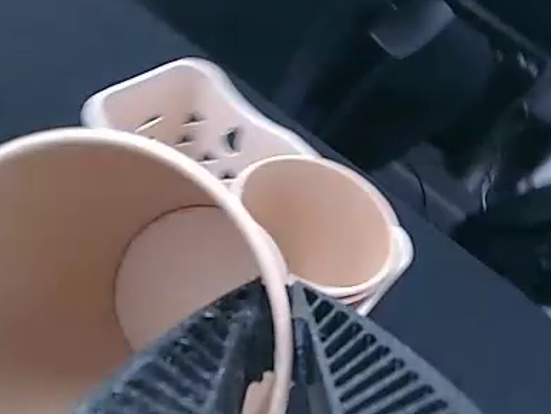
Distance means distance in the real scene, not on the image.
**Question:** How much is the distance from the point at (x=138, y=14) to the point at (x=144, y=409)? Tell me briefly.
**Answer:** My estimate is 49.3 cm.

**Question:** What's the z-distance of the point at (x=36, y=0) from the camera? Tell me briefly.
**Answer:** Maybe 50.6 cm.

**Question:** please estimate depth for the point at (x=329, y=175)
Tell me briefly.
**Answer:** Approximately 29.4 cm.

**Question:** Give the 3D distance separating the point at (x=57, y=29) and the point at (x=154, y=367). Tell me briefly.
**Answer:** Roughly 44.7 cm in a straight line.

